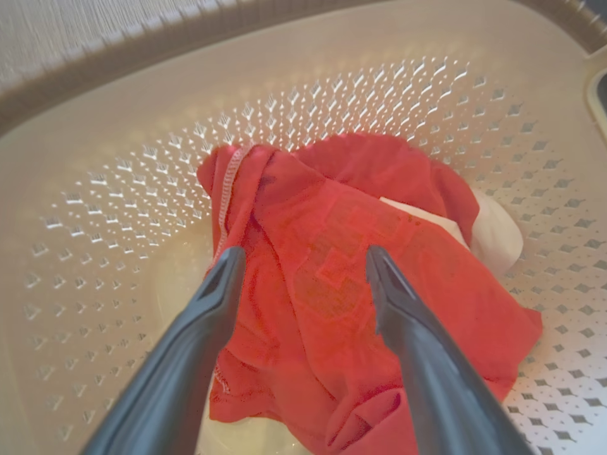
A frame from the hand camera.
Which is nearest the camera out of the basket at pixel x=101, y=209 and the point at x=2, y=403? The point at x=2, y=403.
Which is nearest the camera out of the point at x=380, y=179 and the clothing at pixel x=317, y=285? The clothing at pixel x=317, y=285.
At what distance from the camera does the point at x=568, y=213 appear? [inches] About 6.2 inches from the camera.
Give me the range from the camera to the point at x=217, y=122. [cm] 15.5 centimetres or so.
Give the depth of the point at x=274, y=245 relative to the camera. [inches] That's 6.4 inches.
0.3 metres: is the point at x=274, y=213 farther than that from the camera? no
